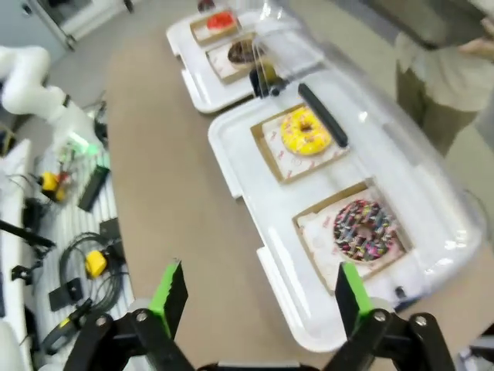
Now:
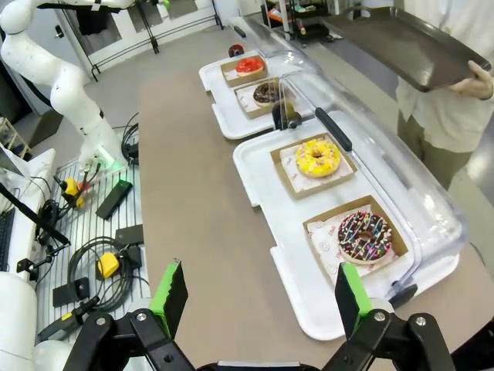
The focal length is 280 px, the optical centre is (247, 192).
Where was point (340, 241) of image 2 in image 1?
[336, 239]
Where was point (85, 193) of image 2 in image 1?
[64, 184]
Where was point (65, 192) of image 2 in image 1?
[43, 187]
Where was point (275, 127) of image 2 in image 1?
[254, 94]
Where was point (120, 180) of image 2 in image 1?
[97, 165]
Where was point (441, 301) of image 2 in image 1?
[449, 303]
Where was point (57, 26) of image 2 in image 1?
[24, 5]
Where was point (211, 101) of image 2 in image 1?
[181, 67]
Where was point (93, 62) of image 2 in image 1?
[66, 33]
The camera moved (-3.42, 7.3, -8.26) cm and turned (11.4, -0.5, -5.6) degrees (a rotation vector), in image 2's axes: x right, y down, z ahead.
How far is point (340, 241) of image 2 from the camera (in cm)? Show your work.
Match in image 1: (336, 239)
Lens distortion: small
With the camera's turn undone = (336, 239) rotated by (-11.4, 0.5, 5.6) degrees = (336, 309)
Parallax in y = 309 - 241 = 68 px
Pixels from centre = 309 - 192 = 117 px
Depth = (focal length * move down - pixels from centre * move ahead) / parallax = (280 * 7.3 - 117 * (-8.26)) / 68 = (2044 - (-966.42)) / 68 = 3010.42 / 68 = 44.3 cm
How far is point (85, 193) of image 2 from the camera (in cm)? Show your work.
Match in image 1: (64, 184)
Lens distortion: too large to triangulate
Depth: about 90.6 cm
